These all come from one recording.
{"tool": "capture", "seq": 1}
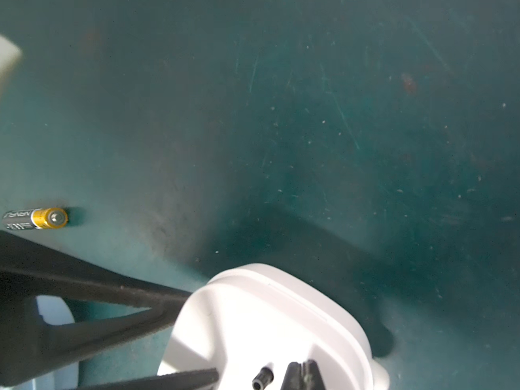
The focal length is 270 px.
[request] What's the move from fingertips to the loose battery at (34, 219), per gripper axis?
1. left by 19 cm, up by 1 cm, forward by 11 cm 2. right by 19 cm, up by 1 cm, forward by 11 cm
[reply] 1. left by 19 cm, up by 1 cm, forward by 11 cm
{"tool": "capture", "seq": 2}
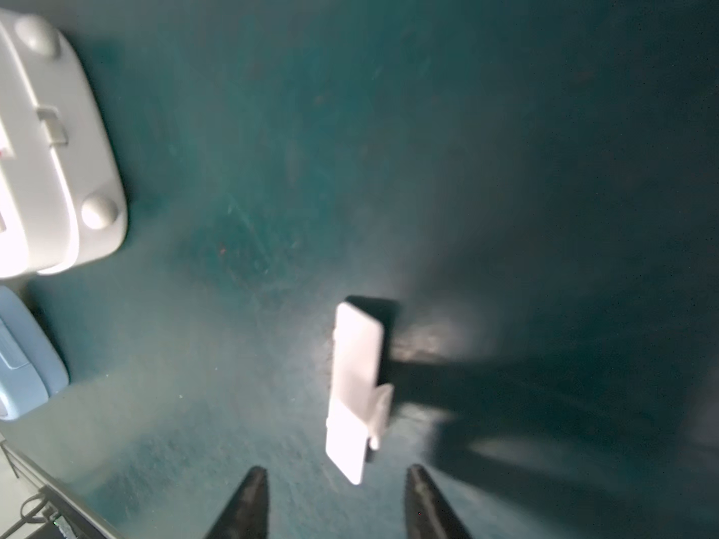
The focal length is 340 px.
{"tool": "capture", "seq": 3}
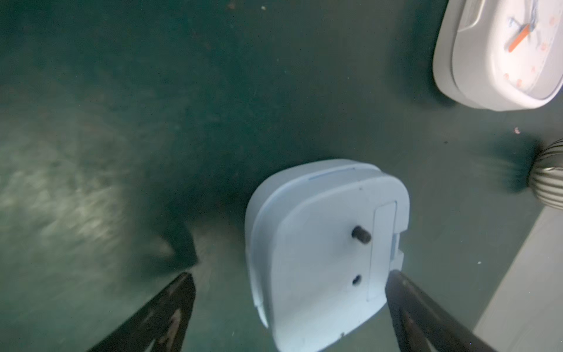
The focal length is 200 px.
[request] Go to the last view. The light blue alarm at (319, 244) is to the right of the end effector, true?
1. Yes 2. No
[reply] 1. Yes
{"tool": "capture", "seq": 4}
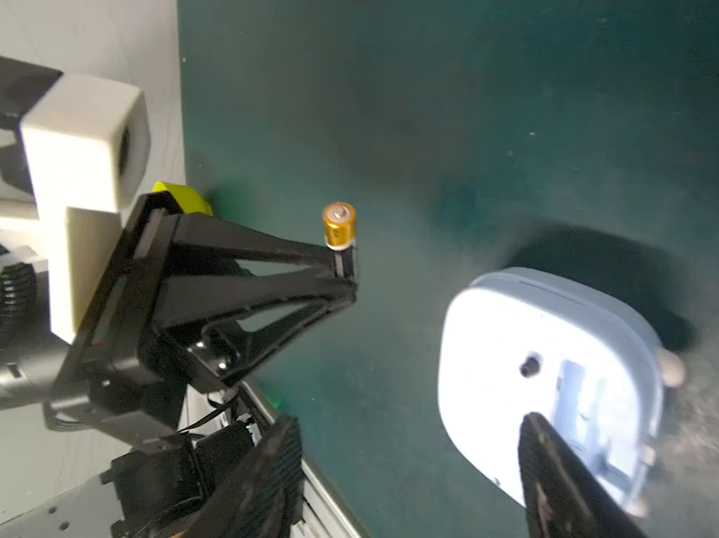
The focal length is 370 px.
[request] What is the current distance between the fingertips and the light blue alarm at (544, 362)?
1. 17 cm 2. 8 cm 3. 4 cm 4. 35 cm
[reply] 2. 8 cm
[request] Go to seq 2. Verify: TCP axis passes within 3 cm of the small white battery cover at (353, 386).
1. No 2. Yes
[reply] 2. Yes
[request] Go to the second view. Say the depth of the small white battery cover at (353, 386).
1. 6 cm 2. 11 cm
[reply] 2. 11 cm
